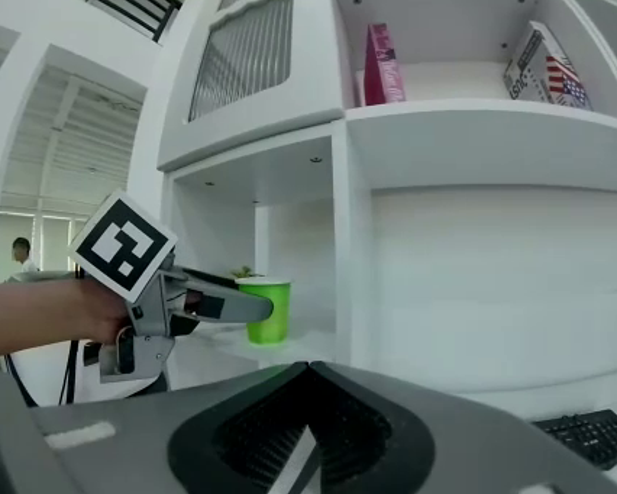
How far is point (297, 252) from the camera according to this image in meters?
0.537

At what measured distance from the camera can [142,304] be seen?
14.4 cm

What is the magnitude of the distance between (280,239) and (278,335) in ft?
1.096

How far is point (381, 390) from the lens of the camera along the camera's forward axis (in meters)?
0.074

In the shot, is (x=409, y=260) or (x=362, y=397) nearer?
(x=362, y=397)

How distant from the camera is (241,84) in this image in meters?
0.256

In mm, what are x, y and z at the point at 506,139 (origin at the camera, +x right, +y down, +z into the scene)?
(238, -134, 197)

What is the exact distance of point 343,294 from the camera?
198mm

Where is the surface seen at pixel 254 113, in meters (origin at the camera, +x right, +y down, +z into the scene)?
(-0.064, -0.157, 0.235)

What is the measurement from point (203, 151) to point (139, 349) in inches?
9.74

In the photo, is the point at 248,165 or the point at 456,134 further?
the point at 248,165

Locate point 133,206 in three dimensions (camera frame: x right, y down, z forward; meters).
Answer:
(-0.131, -0.032, 0.140)

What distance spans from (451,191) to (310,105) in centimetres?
33.8

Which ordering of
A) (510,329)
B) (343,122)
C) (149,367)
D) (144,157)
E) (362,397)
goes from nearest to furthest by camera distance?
(362,397) < (149,367) < (343,122) < (510,329) < (144,157)

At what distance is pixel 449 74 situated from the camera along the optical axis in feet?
1.211

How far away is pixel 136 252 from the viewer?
0.139 metres

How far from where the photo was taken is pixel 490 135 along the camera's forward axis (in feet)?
0.647

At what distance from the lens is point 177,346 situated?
290 millimetres

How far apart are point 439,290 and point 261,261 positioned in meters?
0.435

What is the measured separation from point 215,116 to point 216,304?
24.2cm

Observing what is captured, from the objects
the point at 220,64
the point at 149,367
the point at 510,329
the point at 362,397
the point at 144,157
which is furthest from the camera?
the point at 144,157

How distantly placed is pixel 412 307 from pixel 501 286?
0.188 metres

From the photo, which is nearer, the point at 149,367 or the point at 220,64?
the point at 149,367
